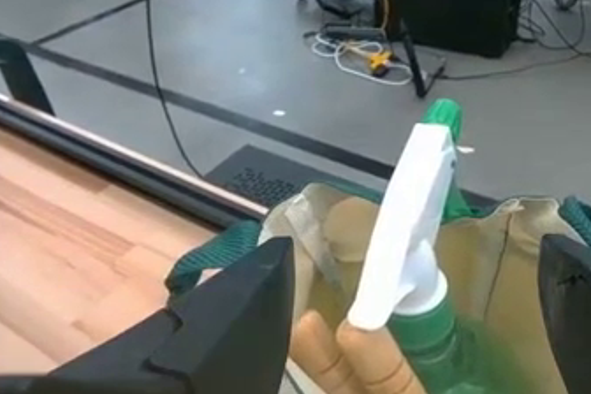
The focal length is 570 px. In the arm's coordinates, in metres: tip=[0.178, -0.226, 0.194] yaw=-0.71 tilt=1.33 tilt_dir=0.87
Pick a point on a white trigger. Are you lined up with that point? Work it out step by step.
White trigger: at (415, 220)
Where the gripper would land, going straight down: below the picture
Gap right in the picture ≈ 0.004 m
Gap up in the picture ≈ 0.066 m
Picture right, in the arm's axes = (cos(yaw), sin(yaw)) = (cos(-0.71), sin(-0.71)) = (0.758, -0.652)
Picture up, in the arm's axes = (-sin(yaw), cos(yaw)) = (0.652, 0.758)
Move = gap right × picture right + gap up × picture up = 0.004 × (0.758, -0.652) + 0.066 × (0.652, 0.758) = (0.046, 0.047) m
New position = tip + move = (0.178, -0.226) + (0.046, 0.047) = (0.224, -0.179) m
Distance to move = √(0.046² + 0.047²) = 0.066 m
Lined up (within 0.02 m)? 0.066 ≥ 0.02, so no
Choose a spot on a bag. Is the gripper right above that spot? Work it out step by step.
Bag: at (516, 282)
Where the gripper would land, going straight down: below the picture
Gap right in the picture ≈ 0.042 m
Gap up in the picture ≈ 0.072 m
Picture right, in the arm's axes = (cos(yaw), sin(yaw)) = (cos(-0.71), sin(-0.71)) = (0.758, -0.652)
Picture up, in the arm's axes = (-sin(yaw), cos(yaw)) = (0.652, 0.758)
Move = gap right × picture right + gap up × picture up = 0.042 × (0.758, -0.652) + 0.072 × (0.652, 0.758) = (0.079, 0.027) m
New position = tip + move = (0.178, -0.226) + (0.079, 0.027) = (0.257, -0.199) m
Distance to move = √(0.079² + 0.027²) = 0.083 m
Lined up (within 0.02 m)? 0.083 ≥ 0.02, so no
